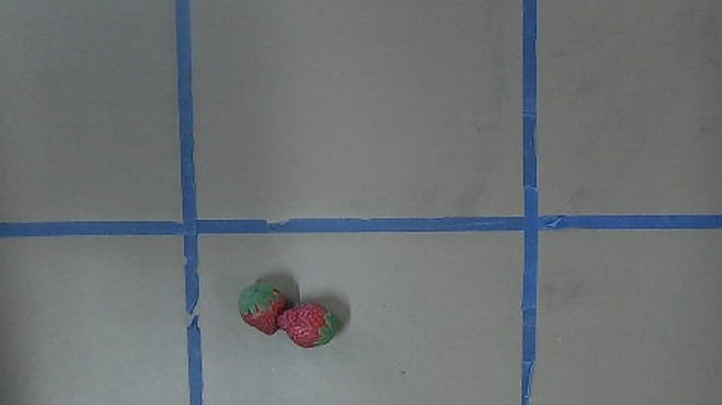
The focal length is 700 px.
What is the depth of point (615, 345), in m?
0.51
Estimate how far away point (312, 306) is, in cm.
48.4
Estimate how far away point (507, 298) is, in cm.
50.6
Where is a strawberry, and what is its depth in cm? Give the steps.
Pixel: (309, 324)
Edge pixels: (294, 307), (326, 342)
Apparent span = √((326 − 294)² + (342 − 307)²) = 47 px
Actual span ≈ 3.2 cm
Depth = focal length × actual span / apparent span = 700 × 3.2 / 47 = 47.7 cm
